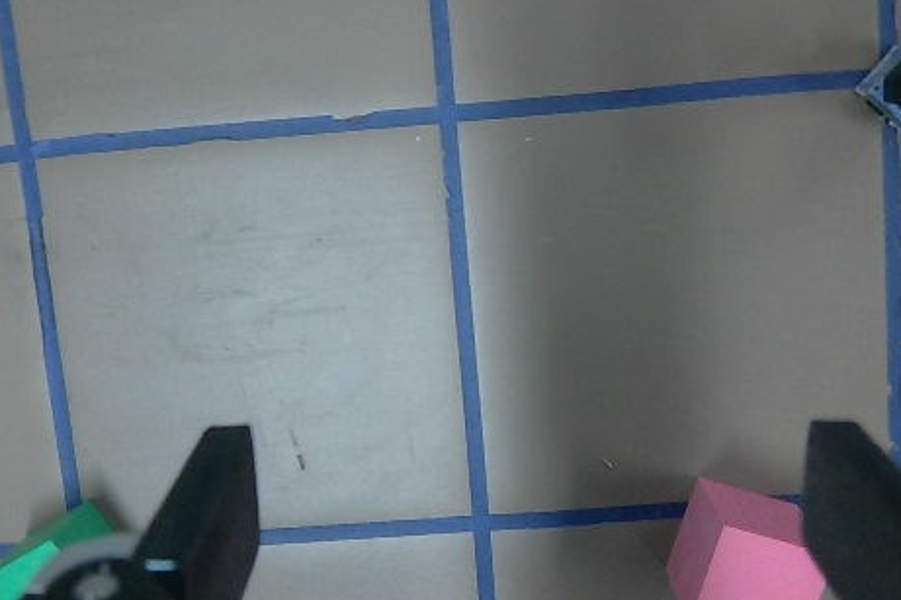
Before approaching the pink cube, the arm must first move 5.0 inches to the right and 7.9 inches down.
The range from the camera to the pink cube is 18.5 inches.
